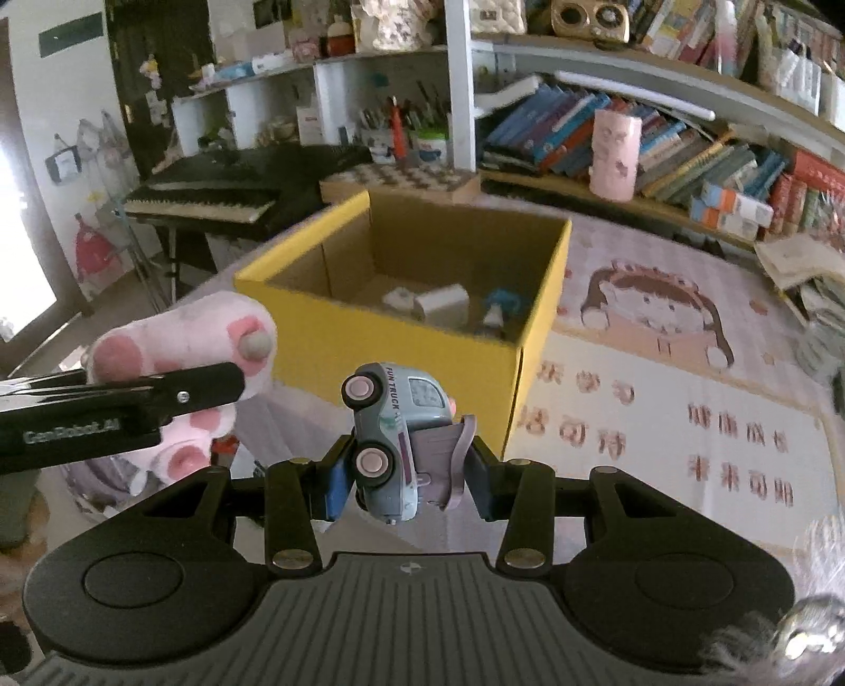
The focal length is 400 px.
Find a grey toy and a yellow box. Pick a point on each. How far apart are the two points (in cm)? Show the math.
Grey toy: pixel (412, 451), depth ≈ 12.4 cm
Yellow box: pixel (324, 282), depth ≈ 41.7 cm
Difference in the image plane ≈ 14.0 cm
Depth difference = 41.7 - 12.4 = 29.3 cm
Total distance = √(difference in the image plane² + depth difference²) = √(14.0² + 29.3²) = 32.5 cm
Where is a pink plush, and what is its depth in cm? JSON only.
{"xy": [224, 327], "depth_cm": 17.2}
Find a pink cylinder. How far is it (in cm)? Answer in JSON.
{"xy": [617, 132], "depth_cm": 52.6}
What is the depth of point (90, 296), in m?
1.985
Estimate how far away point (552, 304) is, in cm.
34.7
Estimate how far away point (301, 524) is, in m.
0.067
